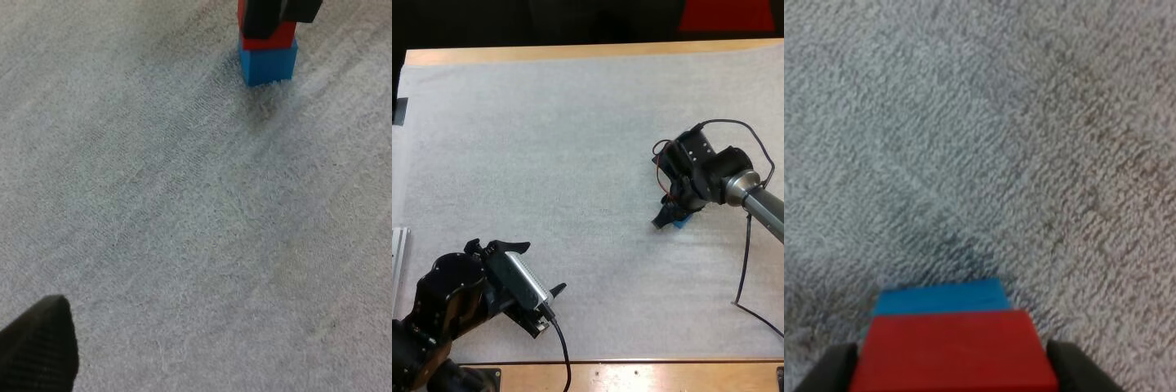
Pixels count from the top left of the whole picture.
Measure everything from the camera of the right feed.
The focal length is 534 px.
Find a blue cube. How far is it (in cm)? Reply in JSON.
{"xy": [938, 299], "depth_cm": 16.5}
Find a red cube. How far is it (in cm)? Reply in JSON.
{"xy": [954, 355], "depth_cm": 10.1}
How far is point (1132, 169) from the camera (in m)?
0.177
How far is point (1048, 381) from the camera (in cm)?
9.1
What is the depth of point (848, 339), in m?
0.178
